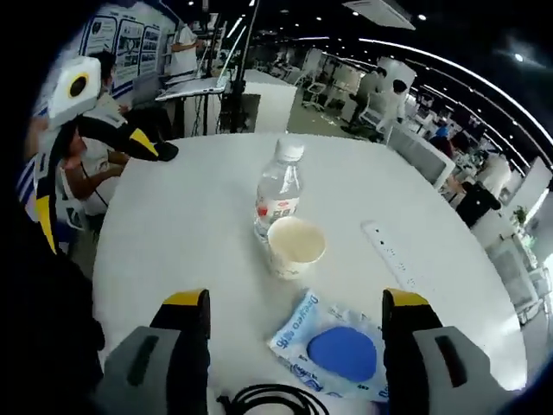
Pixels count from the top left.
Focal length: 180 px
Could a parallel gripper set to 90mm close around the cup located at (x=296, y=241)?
yes
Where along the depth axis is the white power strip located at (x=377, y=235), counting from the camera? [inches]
15.4in
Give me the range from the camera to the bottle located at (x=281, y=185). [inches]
9.0in
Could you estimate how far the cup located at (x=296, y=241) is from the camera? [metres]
0.243m
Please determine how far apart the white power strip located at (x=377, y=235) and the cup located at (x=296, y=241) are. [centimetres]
24.1cm
